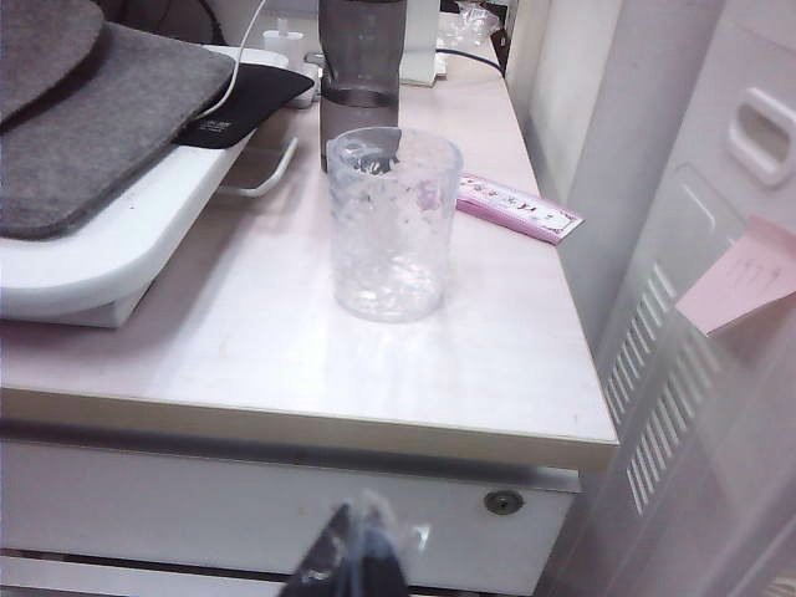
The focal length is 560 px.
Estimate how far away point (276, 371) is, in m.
0.32
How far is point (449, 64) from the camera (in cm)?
89.1
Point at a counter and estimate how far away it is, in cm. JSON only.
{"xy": [287, 374], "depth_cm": 31.5}
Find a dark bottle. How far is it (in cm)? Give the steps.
Location: (362, 56)
Endpoints: (321, 85), (398, 85)
Size in the image = 398 - 321 = 77 px
Actual size ≈ 6.8 cm
Depth = focal length · actual size / size in the image = 560 · 6.8 / 77 = 49.5 cm
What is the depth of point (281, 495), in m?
0.36
